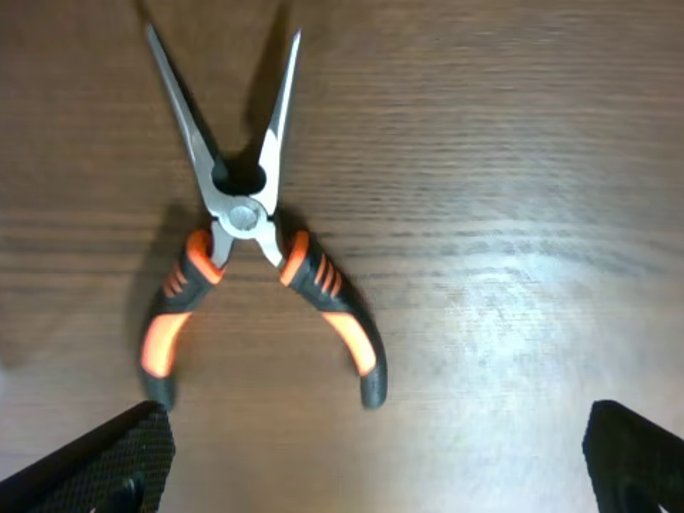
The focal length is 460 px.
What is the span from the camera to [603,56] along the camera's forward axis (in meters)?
0.138

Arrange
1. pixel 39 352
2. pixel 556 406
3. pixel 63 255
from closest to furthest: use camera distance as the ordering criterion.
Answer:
1. pixel 63 255
2. pixel 39 352
3. pixel 556 406

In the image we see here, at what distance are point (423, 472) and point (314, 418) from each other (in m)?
0.081

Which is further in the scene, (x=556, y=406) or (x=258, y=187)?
(x=556, y=406)

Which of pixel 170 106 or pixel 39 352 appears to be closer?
pixel 170 106

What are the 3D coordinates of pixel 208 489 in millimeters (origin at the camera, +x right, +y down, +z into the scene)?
(-77, 135, 273)

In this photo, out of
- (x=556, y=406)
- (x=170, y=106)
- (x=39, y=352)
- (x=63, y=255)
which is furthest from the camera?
(x=556, y=406)

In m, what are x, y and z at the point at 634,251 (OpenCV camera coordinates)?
(0.119, -0.002, 0.179)

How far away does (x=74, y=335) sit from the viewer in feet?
0.669

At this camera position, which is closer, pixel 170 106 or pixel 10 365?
pixel 170 106

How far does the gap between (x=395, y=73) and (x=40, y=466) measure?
129 mm

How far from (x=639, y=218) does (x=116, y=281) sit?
206 mm

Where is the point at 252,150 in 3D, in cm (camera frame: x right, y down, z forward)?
(-2.9, -3.6, 15.7)

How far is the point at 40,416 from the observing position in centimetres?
23.4

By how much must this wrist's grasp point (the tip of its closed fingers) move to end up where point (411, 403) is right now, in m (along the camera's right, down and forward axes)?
(0.029, 0.040, 0.136)

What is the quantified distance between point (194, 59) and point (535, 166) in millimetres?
117

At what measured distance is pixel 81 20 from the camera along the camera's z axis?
0.136m

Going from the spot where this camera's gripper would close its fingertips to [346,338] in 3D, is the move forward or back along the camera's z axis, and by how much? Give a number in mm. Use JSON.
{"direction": "forward", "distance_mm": 97}

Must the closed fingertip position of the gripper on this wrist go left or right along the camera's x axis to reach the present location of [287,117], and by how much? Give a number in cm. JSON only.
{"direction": "left", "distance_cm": 2.3}

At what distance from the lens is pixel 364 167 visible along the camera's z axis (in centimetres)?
16.0

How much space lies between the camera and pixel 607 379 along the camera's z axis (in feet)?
0.730

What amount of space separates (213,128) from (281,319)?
0.084 m

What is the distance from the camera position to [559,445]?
253 mm

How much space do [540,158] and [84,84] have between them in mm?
150

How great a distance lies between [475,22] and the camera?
0.438 ft

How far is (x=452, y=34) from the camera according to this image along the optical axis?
13.6 cm

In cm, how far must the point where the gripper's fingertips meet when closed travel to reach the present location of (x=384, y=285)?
9.7
